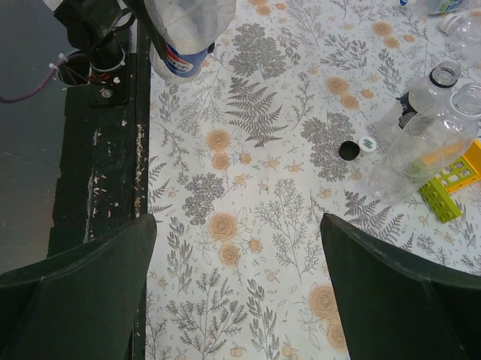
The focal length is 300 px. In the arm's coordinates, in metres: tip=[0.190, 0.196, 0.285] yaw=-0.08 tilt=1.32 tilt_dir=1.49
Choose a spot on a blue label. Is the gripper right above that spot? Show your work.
Blue label: at (184, 65)
Going straight down, the gripper lands at: (240, 286)
Offset right in the image ≈ -0.049 m
Offset up in the image ≈ 0.158 m
Image right, in the arm's axes = (cos(yaw), sin(yaw)) = (cos(-0.08), sin(-0.08)) = (0.997, -0.080)
Image up, in the arm's axes = (-sin(yaw), cos(yaw)) = (0.080, 0.997)
Move = offset right × image right + offset up × image up = -0.049 × (0.997, -0.080) + 0.158 × (0.080, 0.997) = (-0.036, 0.161) m
Goal = tip + move = (0.190, 0.196) + (-0.036, 0.161) = (0.154, 0.357) m
Length of the move = √((-0.036)² + 0.161²) = 0.165 m
Lined up (within 0.02 m)? 0.165 ≥ 0.02, so no
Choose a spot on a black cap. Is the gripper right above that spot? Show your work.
Black cap: at (349, 149)
Going straight down, the gripper lands at: (240, 286)
Offset right in the image ≈ 0.172 m
Offset up in the image ≈ 0.203 m
Image right, in the arm's axes = (cos(yaw), sin(yaw)) = (cos(-0.08), sin(-0.08)) = (0.997, -0.080)
Image up, in the arm's axes = (-sin(yaw), cos(yaw)) = (0.080, 0.997)
Move = offset right × image right + offset up × image up = 0.172 × (0.997, -0.080) + 0.203 × (0.080, 0.997) = (0.188, 0.189) m
Goal = tip + move = (0.190, 0.196) + (0.188, 0.189) = (0.378, 0.385) m
Length of the move = √(0.188² + 0.189²) = 0.267 m
Lined up (within 0.02 m)? 0.267 ≥ 0.02, so no
